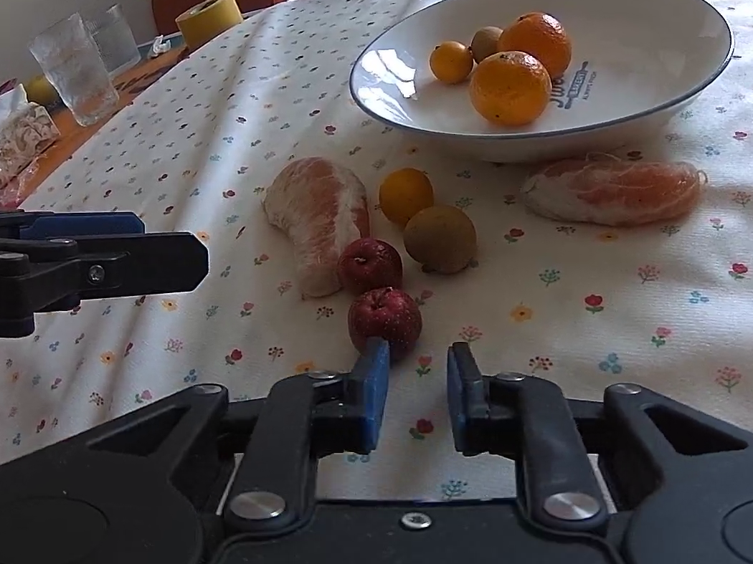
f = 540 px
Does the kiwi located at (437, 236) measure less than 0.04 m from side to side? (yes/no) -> Yes.
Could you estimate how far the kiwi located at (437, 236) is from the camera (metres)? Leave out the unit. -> 0.199
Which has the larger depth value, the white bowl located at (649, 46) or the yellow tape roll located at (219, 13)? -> yellow tape roll
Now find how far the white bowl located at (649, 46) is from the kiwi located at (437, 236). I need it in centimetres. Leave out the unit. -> 18.3
